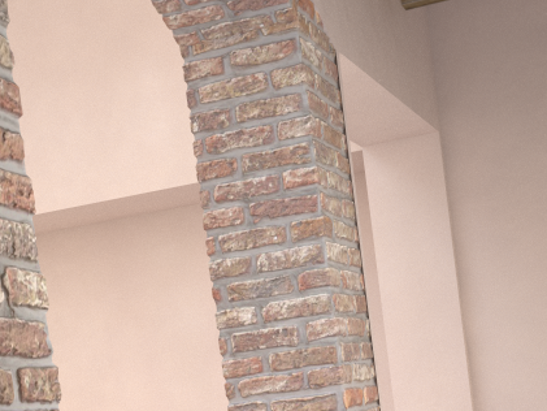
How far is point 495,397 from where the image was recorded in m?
5.76

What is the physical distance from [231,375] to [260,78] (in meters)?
0.92

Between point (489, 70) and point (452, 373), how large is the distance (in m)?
1.46

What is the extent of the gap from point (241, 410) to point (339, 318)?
43 cm

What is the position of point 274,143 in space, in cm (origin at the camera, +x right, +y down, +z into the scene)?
(0, -18, 378)

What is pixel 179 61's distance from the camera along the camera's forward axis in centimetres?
647

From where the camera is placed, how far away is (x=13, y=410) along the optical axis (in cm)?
182

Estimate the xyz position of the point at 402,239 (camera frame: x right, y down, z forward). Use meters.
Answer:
(0.63, 0.18, 5.91)

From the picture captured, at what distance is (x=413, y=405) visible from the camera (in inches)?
229

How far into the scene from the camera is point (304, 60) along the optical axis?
3816mm

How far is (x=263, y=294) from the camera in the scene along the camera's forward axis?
3737mm

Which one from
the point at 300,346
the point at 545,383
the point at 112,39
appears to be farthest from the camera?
the point at 112,39

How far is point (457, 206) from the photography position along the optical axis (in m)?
5.92

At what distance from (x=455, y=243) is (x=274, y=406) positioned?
243cm

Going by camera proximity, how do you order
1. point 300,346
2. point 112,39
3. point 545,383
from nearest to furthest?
point 300,346, point 545,383, point 112,39

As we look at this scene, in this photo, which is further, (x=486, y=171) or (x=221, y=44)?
(x=486, y=171)

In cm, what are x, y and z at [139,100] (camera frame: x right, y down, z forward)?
(-72, -54, 652)

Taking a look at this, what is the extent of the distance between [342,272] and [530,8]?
8.43ft

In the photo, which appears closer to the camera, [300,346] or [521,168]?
[300,346]

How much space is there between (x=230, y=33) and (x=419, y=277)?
2.36 meters

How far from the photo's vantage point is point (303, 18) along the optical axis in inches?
151

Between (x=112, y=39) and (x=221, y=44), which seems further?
(x=112, y=39)

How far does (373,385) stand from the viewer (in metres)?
3.97
